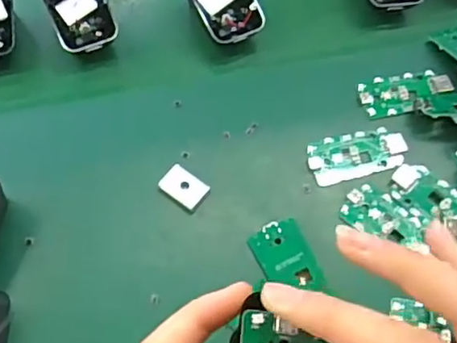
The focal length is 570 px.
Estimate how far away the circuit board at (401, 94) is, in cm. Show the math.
Endpoints: (358, 100), (454, 86)
Physical size ≈ 6.8 cm
Size in pixels = √((454 - 358)² + (100 - 86)²) = 97 px
Depth = focal length × physical size / size in pixels = 570 × 6.8 / 97 = 40.0 cm
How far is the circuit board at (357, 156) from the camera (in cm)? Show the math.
Endpoints: (307, 166), (405, 140)
Physical size ≈ 6.7 cm
Size in pixels = √((405 - 307)² + (166 - 140)²) = 101 px
Depth = focal length × physical size / size in pixels = 570 × 6.7 / 101 = 37.8 cm
